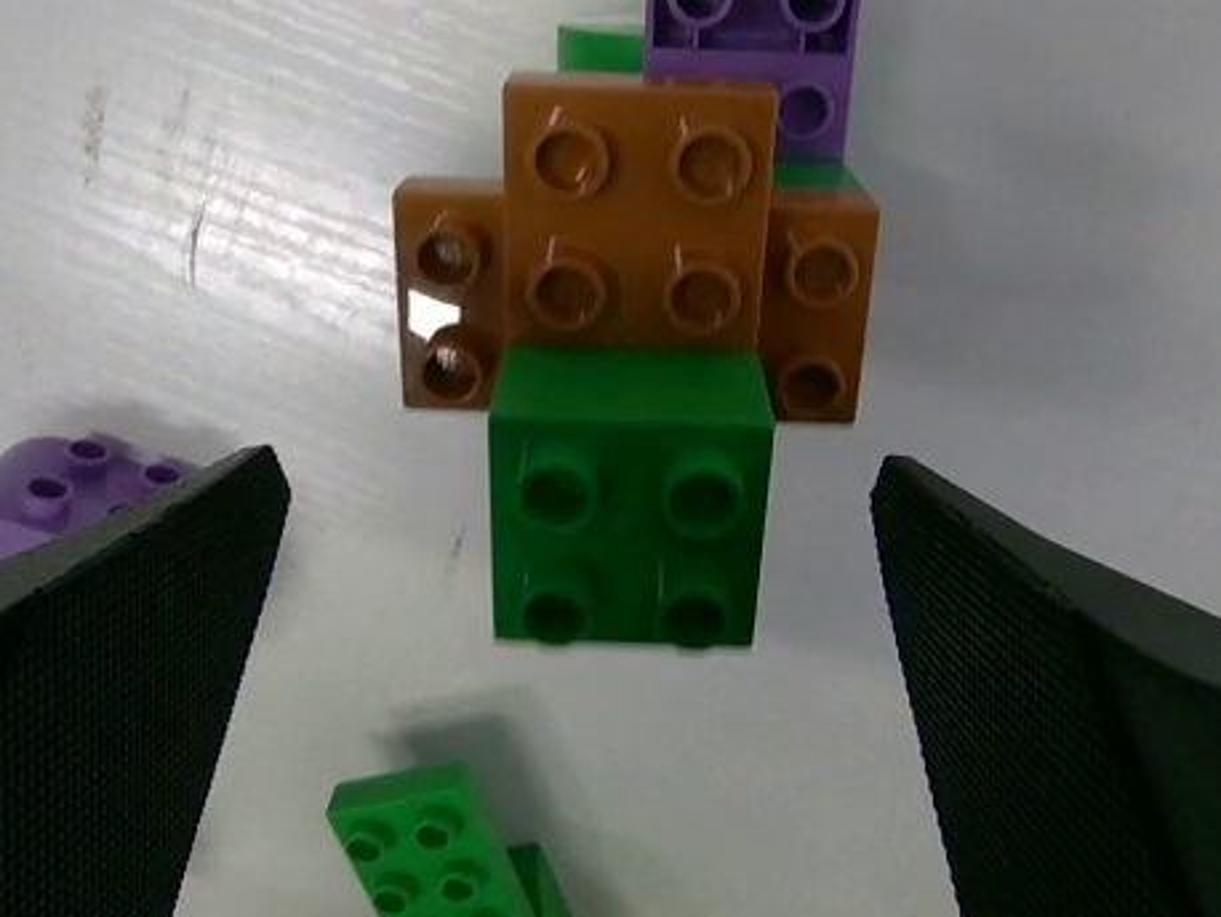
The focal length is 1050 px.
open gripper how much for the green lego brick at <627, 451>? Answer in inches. About 1.2 inches
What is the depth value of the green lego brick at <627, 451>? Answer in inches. About 4.5 inches
